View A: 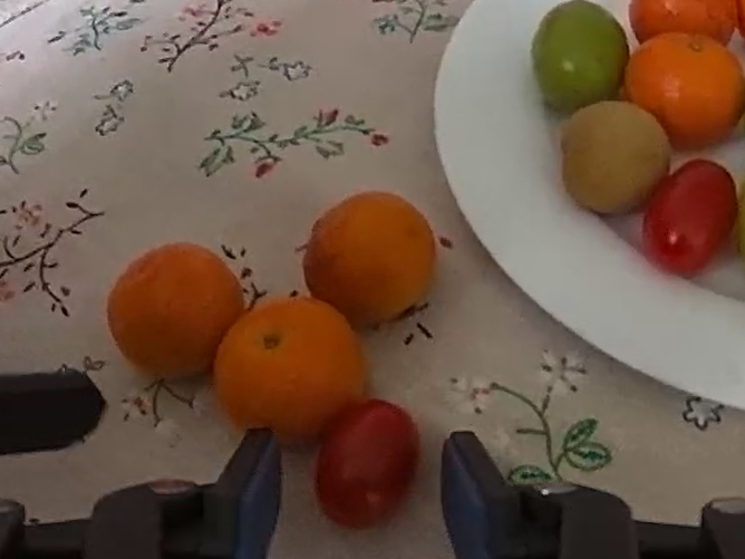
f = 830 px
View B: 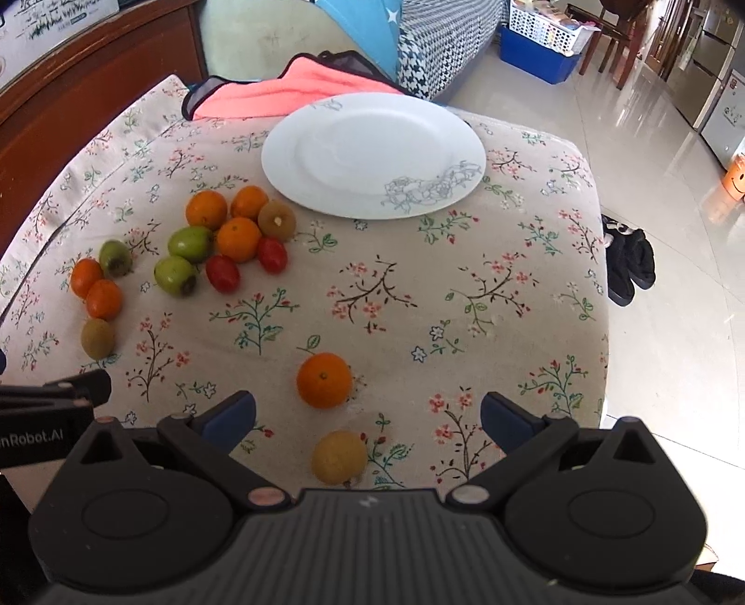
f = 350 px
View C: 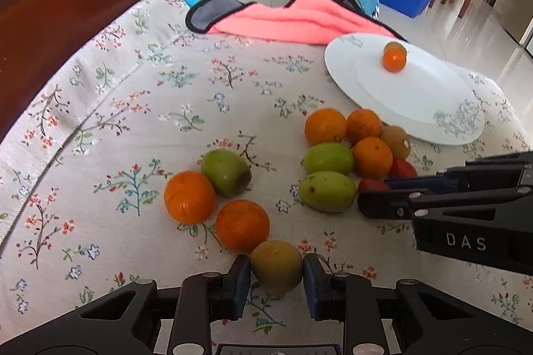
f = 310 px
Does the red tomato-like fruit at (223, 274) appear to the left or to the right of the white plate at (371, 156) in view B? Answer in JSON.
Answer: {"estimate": "left"}
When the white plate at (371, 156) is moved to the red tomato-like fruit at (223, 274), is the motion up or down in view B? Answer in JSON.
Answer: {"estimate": "down"}
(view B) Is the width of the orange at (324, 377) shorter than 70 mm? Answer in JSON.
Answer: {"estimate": true}
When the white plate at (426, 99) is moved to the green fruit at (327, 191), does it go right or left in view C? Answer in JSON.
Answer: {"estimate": "left"}
